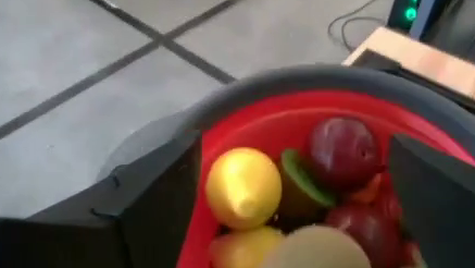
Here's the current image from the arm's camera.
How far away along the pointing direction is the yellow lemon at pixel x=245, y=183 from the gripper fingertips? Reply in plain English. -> Moving straight along its axis, the tool tip reaches the level of the yellow lemon at pixel x=245, y=183 after 5.9 centimeters.
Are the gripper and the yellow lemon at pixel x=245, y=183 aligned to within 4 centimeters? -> no
